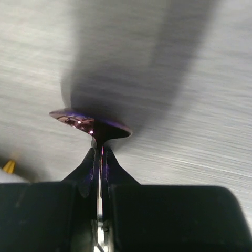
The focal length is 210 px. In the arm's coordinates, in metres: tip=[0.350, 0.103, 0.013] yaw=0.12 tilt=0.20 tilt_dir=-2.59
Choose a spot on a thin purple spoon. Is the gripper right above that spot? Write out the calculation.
Thin purple spoon: pixel (90, 122)
Going straight down, the gripper lands at: (102, 148)
Gap right in the picture ≈ -0.005 m
Gap up in the picture ≈ 0.038 m
Picture right, in the arm's axes = (cos(yaw), sin(yaw)) = (cos(0.12), sin(0.12)) = (0.993, 0.120)
Picture up, in the arm's axes = (-sin(yaw), cos(yaw)) = (-0.120, 0.993)
Move = gap right · picture right + gap up · picture up = -0.005 · (0.993, 0.120) + 0.038 · (-0.120, 0.993) = (-0.010, 0.037) m
Goal = tip + move = (0.350, 0.103) + (-0.010, 0.037) = (0.340, 0.140) m
Length of the move = √((-0.010)² + 0.037²) = 0.038 m
Lined up (within 0.02 m)? 0.038 ≥ 0.02, so no
